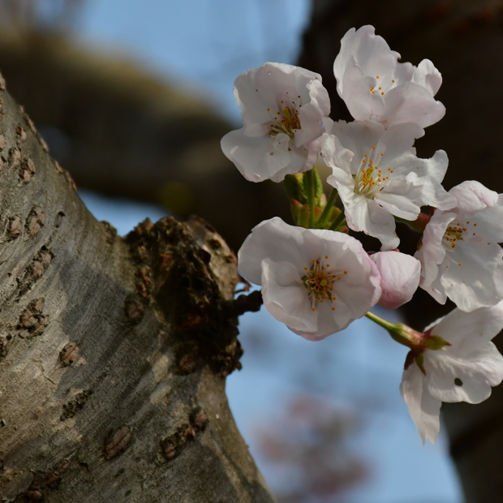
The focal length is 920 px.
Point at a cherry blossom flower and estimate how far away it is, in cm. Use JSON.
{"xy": [453, 364], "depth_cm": 21.7}
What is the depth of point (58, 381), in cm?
20.2
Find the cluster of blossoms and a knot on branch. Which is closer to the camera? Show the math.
Cluster of blossoms: at (374, 205), depth ≈ 19.9 cm
Knot on branch: at (188, 290), depth ≈ 22.1 cm
Compare the depths: 19.9 < 22.1
Closer: cluster of blossoms
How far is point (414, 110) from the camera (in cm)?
20.3
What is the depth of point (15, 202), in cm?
20.4
